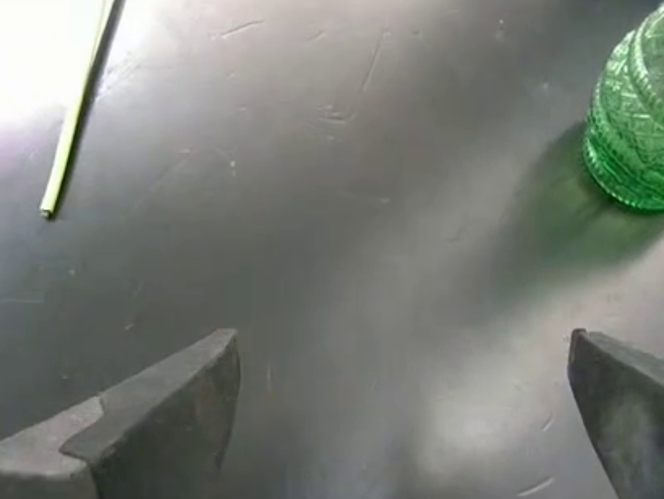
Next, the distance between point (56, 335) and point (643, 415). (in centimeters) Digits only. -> 18.8
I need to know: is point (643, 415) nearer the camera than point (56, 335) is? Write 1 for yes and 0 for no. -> 1
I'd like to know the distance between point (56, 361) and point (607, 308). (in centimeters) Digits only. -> 21.2
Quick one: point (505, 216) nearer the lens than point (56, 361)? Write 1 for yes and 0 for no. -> 0
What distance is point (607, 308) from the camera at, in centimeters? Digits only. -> 20.8
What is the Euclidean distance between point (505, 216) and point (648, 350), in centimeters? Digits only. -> 7.8
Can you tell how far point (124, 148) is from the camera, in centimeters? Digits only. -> 22.6
